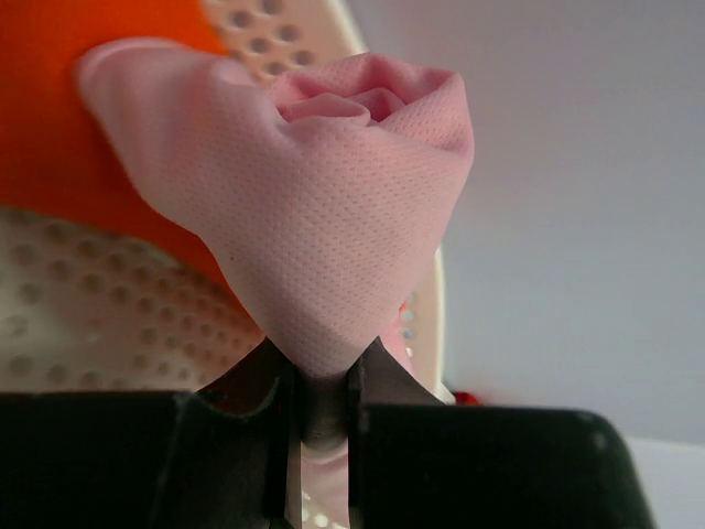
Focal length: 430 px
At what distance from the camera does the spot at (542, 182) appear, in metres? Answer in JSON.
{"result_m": 0.220}
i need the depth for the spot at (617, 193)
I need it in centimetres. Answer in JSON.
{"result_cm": 21.6}
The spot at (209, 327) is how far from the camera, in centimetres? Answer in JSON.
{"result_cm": 18.9}
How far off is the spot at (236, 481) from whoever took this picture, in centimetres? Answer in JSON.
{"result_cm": 4.3}
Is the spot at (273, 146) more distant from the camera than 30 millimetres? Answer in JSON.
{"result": true}
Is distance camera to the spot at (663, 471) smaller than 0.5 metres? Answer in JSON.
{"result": false}
